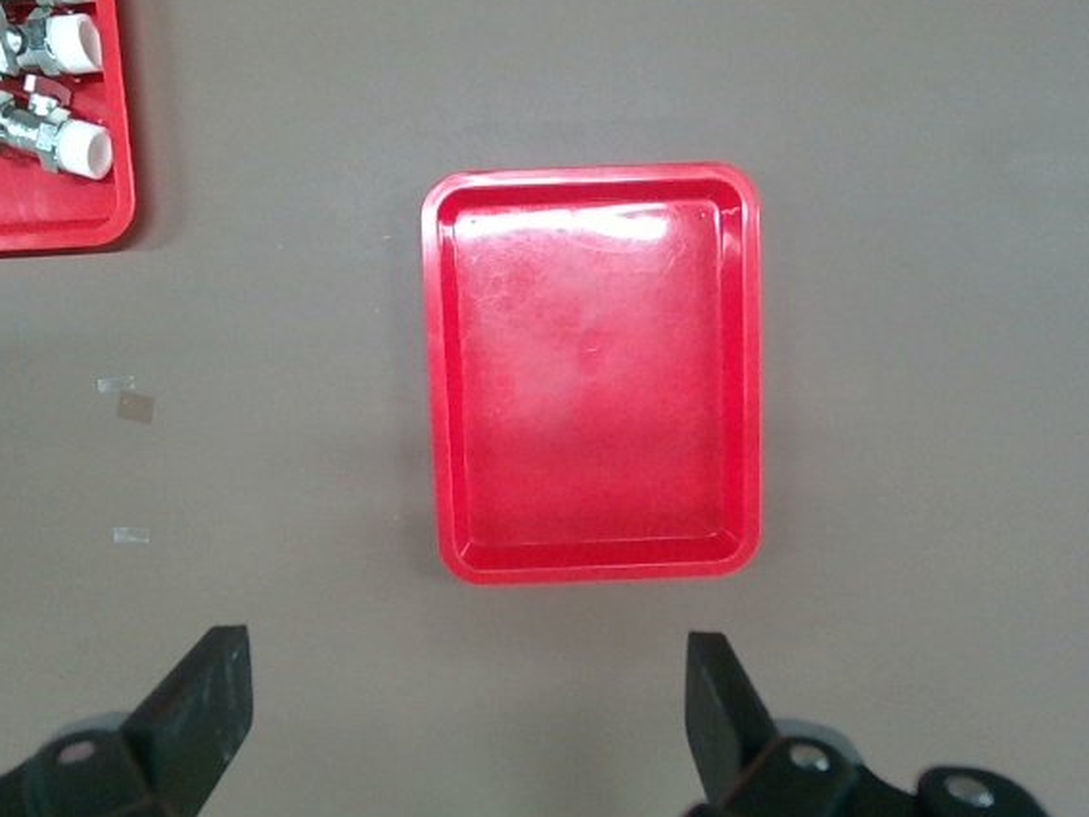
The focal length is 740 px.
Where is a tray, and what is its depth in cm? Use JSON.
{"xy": [595, 376], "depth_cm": 62.0}
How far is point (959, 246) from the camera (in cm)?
60.8
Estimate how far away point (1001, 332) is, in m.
0.616
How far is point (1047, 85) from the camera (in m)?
0.593
